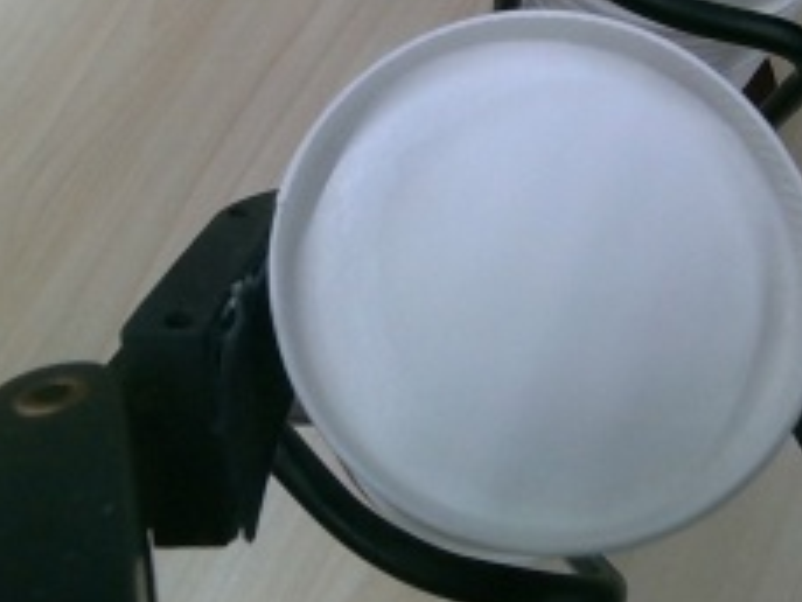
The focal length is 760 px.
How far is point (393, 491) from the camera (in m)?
0.075
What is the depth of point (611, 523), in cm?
7.4
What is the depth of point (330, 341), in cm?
7.9
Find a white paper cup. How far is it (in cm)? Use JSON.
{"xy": [551, 260], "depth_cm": 7.9}
